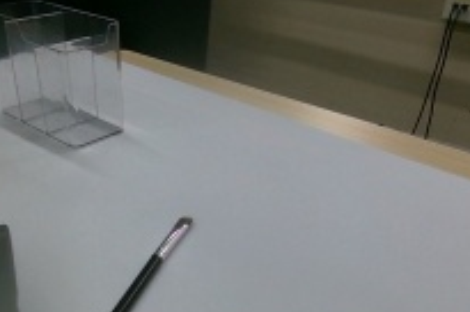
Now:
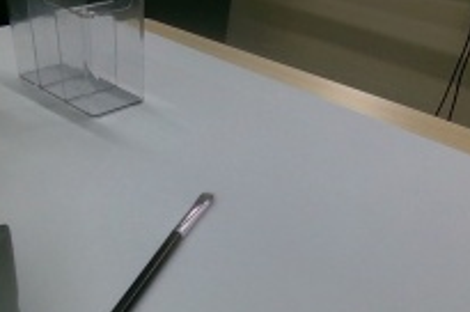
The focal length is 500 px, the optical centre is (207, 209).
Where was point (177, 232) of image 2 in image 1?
[157, 256]
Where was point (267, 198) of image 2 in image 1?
[244, 218]
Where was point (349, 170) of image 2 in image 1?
[323, 188]
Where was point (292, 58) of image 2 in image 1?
[271, 82]
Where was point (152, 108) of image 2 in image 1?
[132, 138]
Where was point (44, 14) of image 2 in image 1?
[24, 52]
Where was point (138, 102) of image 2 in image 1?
[118, 131]
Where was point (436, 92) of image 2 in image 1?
[412, 111]
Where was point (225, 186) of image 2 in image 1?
[205, 210]
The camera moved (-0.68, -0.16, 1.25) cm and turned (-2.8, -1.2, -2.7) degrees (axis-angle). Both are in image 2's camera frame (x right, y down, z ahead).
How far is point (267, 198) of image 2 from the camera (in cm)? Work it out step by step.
Match in image 1: (244, 218)
Lens distortion: small
With the camera's turn undone = (244, 218) rotated by (2.8, 1.2, 2.7) degrees = (255, 196)
Shift in x = 255 − 267 = -12 px
Pixels from centre = 255 − 207 = 48 px
Depth = (focal length × move right − pixels from centre × move ahead) ÷ shift = (500 × (-0.68) − 48 × 1.25) ÷ (-12) = (-340 − 60) ÷ (-12) = -400 ÷ (-12) = 33.3 cm
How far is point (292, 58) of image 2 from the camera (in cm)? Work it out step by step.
Match in image 1: (271, 82)
Lens distortion: small
With the camera's turn undone = (271, 82) rotated by (2.8, 1.2, 2.7) degrees = (289, 59)
Shift in x = 289 − 292 = -3 px, too small to triangulate
Depth by eye ≈ 169.9 cm
